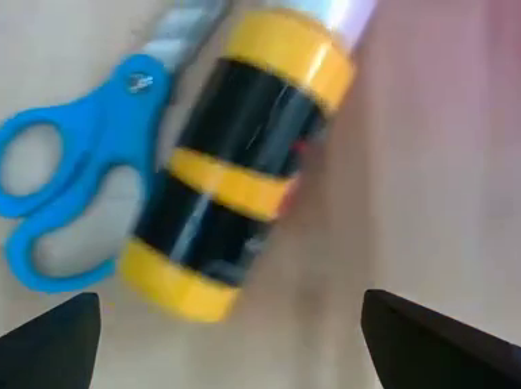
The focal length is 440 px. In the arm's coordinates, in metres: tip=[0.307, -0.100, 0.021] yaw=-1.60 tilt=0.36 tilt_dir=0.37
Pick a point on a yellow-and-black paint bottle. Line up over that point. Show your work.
Yellow-and-black paint bottle: at (242, 161)
Going straight down, the gripper lands at: (246, 294)
Error right in the image ~ 0.000 m
Error up in the image ~ 0.037 m
Image right, in the arm's axes = (cos(yaw), sin(yaw)) = (cos(-1.60), sin(-1.60)) = (-0.029, -1.000)
Image up, in the arm's axes = (-sin(yaw), cos(yaw)) = (1.000, -0.029)
Move = error right * image right + error up * image up = 0.000 * (-0.029, -1.000) + 0.037 * (1.000, -0.029) = (0.037, -0.001) m
Target = tip + move = (0.307, -0.100) + (0.037, -0.001) = (0.344, -0.101) m
Length of the move = sqrt(0.037**2 + (-0.001)**2) = 0.037 m
Lined up before the move (within 0.02 m)? 0.037 >= 0.02, so no
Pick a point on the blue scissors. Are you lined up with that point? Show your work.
Blue scissors: at (60, 223)
Going straight down, the gripper lands at: (246, 294)
Error right in the image ~ -0.059 m
Error up in the image ~ 0.022 m
Image right, in the arm's axes = (cos(yaw), sin(yaw)) = (cos(-1.60), sin(-1.60)) = (-0.029, -1.000)
Image up, in the arm's axes = (-sin(yaw), cos(yaw)) = (1.000, -0.029)
Move = error right * image right + error up * image up = -0.059 * (-0.029, -1.000) + 0.022 * (1.000, -0.029) = (0.024, 0.058) m
Target = tip + move = (0.307, -0.100) + (0.024, 0.058) = (0.331, -0.042) m
Length of the move = sqrt(0.024**2 + 0.058**2) = 0.063 m
Lined up (within 0.02 m)? 0.063 >= 0.02, so no
